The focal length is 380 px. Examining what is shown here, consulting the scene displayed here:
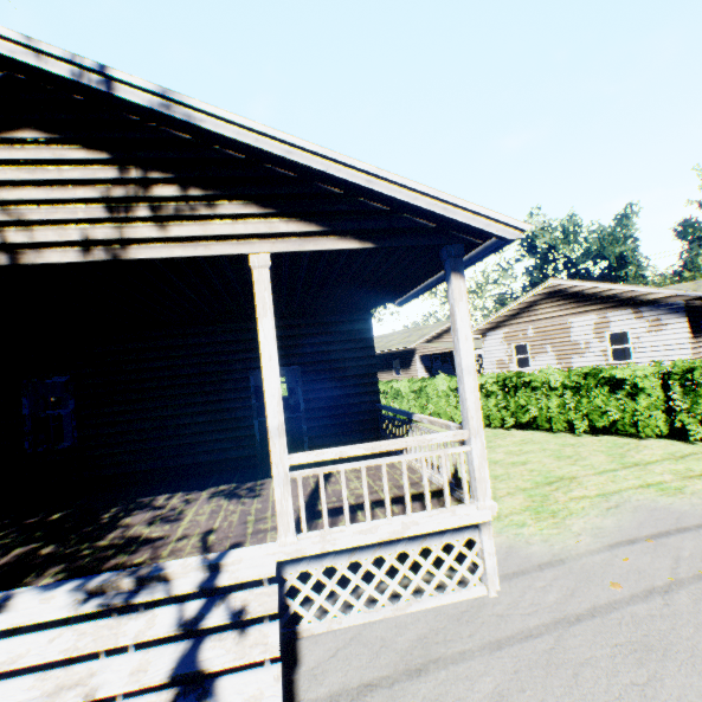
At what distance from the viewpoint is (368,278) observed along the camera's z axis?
6.35m

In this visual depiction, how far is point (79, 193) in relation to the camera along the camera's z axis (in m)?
4.18

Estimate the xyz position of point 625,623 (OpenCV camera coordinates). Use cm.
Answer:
(294, 292, 408)

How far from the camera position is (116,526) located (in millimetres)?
5773

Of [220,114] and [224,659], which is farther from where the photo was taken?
[220,114]

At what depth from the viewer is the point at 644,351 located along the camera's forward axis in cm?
1780

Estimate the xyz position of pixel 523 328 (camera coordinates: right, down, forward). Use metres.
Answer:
(10.12, -1.33, 22.42)

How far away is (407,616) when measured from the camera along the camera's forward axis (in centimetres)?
453

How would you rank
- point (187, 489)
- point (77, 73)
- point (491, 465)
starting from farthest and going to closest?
point (491, 465) → point (187, 489) → point (77, 73)

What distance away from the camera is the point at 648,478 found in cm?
825

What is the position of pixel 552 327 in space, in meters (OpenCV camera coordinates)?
(11.09, -1.32, 21.11)

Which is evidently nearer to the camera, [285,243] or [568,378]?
[285,243]

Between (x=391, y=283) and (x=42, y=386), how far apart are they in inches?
475

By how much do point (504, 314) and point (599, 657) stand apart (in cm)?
2153

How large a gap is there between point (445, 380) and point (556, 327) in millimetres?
8213

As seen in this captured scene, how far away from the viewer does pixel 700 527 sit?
19.5 feet

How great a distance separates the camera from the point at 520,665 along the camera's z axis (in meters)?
3.65

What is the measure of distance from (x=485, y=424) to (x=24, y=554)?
15.7m

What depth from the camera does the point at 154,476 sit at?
8660 mm

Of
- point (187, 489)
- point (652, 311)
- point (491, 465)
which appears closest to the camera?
point (187, 489)

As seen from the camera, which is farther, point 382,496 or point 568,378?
point 568,378

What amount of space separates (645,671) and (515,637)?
110cm

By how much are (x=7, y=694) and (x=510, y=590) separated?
5240 millimetres
